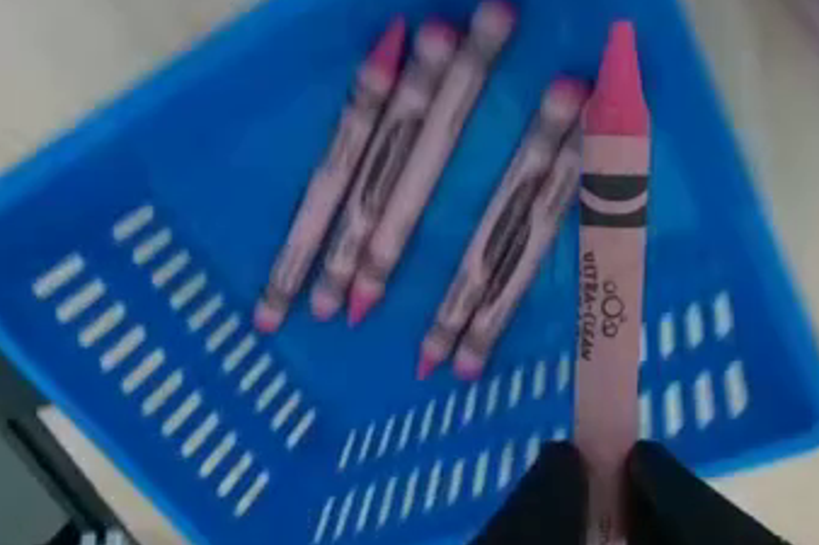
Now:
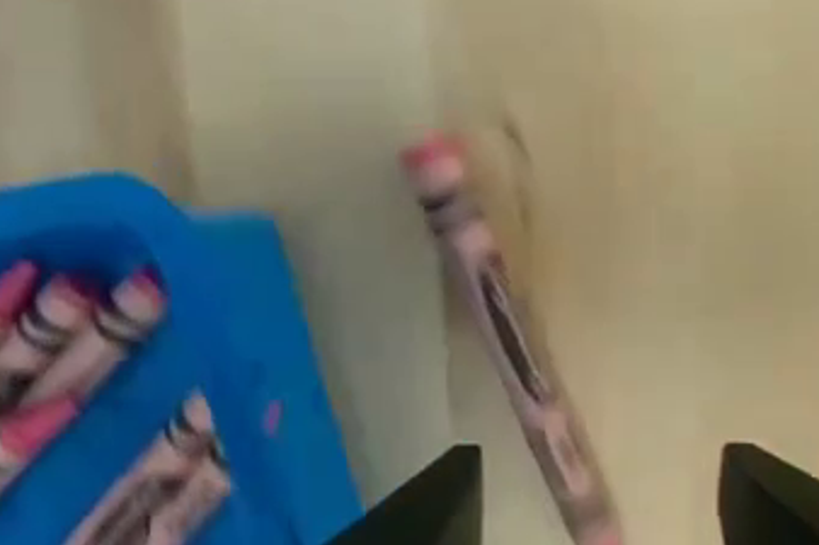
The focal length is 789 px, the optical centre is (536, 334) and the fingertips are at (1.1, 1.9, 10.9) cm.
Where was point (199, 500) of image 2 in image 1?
[565, 184]
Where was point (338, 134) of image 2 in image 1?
out of view
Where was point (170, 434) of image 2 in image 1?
[537, 125]
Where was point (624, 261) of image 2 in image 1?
out of view
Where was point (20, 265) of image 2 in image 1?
[394, 22]
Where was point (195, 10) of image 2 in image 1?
out of view
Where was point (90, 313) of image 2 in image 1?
[456, 42]
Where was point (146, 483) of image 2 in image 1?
[523, 180]
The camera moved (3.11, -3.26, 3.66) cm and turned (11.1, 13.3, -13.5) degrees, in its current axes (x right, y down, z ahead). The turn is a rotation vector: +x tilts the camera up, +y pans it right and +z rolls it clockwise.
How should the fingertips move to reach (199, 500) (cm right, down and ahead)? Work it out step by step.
Match in image 1: (565, 184)
Lens distortion: small
Without the rotation = (565, 184) rotated by (-11.1, -13.3, 13.5) degrees = (399, 326)
Shift in x = 399 − 199 = 200 px
Pixels from centre = 399 − 536 = -137 px
Depth = (focal length × move right − pixels from centre × move ahead) / shift = (789 × 3.11 − (-137) × 3.66) / 200 = (2453.79 − (-501.42)) / 200 = 2955.21 / 200 = 14.8 cm
Right of the camera = (x − centre x) × depth / focal length = (199 − 536) × 14.8 / 789 = -6.3 cm
Down from the camera = (y − centre y) × depth / focal length = (500 − 334) × 14.8 / 789 = 3.1 cm
From the fingertips = (right, down, depth) − fingertips = (-6.3, 3.1, 14.8) − (1.1, 1.9, 10.9) = (-7.4, 1.2, 3.9) cm
Would closing now pinch that exact spot? no
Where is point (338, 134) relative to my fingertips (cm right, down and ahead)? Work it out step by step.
Match in image 1: out of view, so can't triangulate
Depth by eye ≈ 13.0 cm
Right of the camera = (x − centre x) × depth / focal length = (338 − 536) × 13.0 / 789 = -3.3 cm
Down from the camera = (y − centre y) × depth / focal length = (134 − 334) × 13.0 / 789 = -3.3 cm
From the fingertips = (right, down, depth) − fingertips = (-3.3, -3.3, 13.0) − (1.1, 1.9, 10.9) = (-4.4, -5.2, 2.1) cm
Would closing now pinch that exact spot? no
